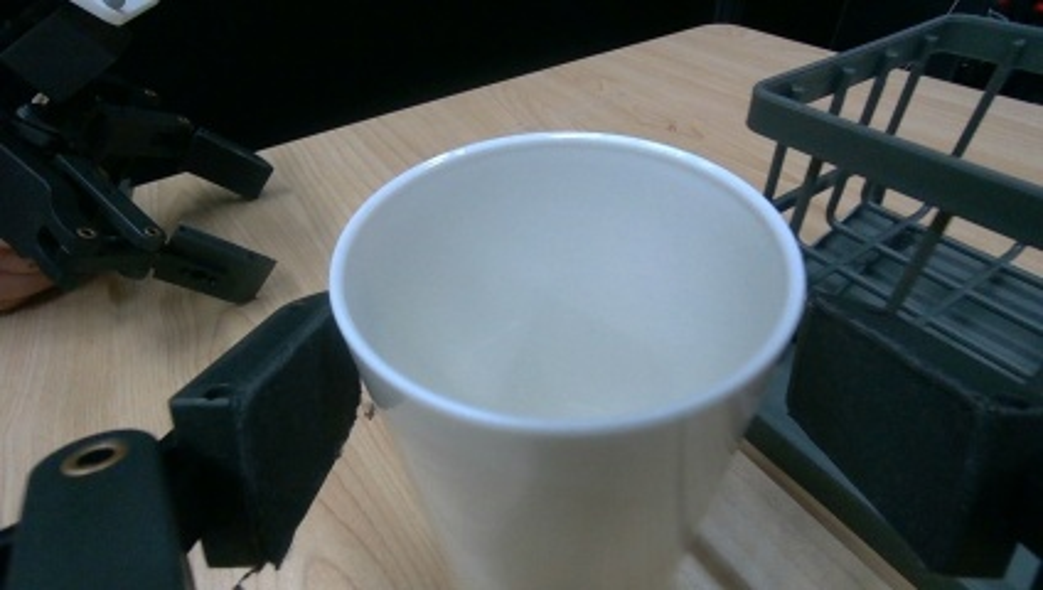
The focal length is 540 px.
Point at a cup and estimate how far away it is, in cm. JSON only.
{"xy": [567, 333], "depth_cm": 12.7}
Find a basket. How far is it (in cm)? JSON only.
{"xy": [911, 161], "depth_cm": 10.1}
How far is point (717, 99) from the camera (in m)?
0.37
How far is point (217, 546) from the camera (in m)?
0.07
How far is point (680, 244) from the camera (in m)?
0.10
